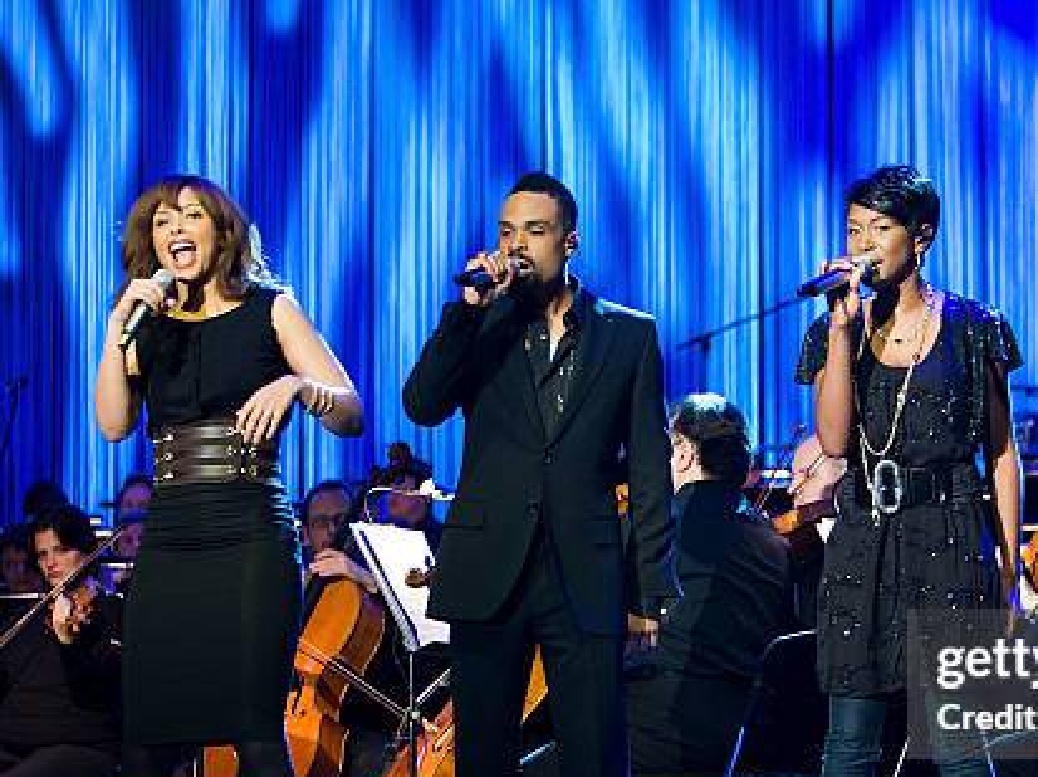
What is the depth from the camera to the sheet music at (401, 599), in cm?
1152.3
